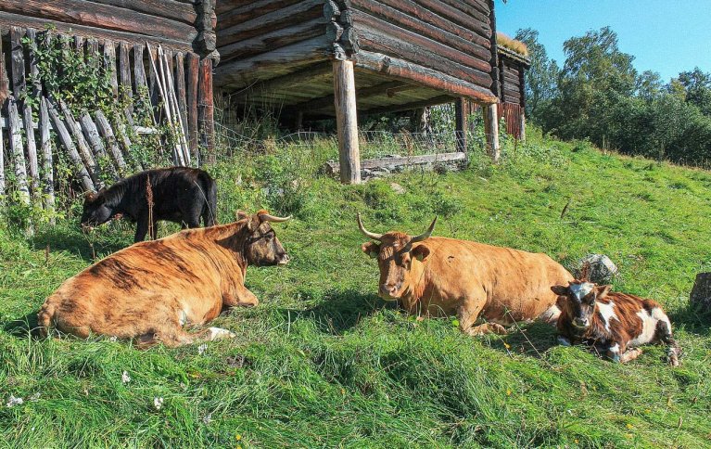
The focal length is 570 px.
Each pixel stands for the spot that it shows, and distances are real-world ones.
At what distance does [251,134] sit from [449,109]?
10.1 meters

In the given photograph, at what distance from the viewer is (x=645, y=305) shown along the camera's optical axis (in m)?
5.34

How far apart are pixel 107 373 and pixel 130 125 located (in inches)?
235

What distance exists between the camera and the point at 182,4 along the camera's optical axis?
991cm

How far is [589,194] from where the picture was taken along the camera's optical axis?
13414 millimetres

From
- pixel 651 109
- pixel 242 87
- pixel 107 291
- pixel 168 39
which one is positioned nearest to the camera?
pixel 107 291

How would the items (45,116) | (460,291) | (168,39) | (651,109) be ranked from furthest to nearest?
(651,109)
(168,39)
(45,116)
(460,291)

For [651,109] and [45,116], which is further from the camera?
[651,109]

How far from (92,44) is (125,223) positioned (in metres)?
2.81

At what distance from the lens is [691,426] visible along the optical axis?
360 centimetres

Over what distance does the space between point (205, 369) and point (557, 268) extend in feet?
13.7

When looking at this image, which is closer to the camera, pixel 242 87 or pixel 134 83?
pixel 134 83

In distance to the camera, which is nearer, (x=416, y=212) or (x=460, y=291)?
(x=460, y=291)

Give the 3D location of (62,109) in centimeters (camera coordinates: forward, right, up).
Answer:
(805, -414, 162)

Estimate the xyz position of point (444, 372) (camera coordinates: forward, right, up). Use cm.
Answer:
(365, 57, -95)

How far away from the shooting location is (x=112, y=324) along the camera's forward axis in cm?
413

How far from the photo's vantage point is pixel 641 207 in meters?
12.3

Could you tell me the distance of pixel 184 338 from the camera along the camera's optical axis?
14.2 feet

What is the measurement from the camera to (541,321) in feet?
19.2

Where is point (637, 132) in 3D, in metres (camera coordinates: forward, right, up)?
(36.41, 18.01, 5.90)

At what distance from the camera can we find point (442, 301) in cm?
535

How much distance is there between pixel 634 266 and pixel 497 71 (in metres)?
10.8

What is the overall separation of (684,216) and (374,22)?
7531mm
